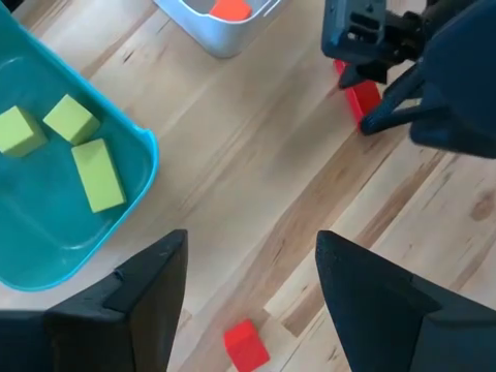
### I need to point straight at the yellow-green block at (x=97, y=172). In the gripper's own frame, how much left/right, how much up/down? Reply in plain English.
The in-plane displacement from the gripper axis to the yellow-green block at (x=97, y=172) amounts to 12.4 cm left and 3.0 cm down.

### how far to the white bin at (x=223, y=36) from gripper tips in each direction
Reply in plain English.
1.4 cm left, 7.9 cm up and 20.3 cm forward from the fingertips.

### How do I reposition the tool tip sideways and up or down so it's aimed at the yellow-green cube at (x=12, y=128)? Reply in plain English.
Slide 18.7 cm left and 0.9 cm up.

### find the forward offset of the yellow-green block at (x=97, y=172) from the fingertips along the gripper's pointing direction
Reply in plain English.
18.2 cm.

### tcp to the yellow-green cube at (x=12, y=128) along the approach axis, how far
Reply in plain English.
17.6 cm in the pointing direction.

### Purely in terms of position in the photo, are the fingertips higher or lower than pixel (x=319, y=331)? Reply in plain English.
The fingertips are higher in the photo.

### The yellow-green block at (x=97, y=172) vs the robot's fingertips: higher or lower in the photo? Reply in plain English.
The yellow-green block at (x=97, y=172) is higher in the photo.

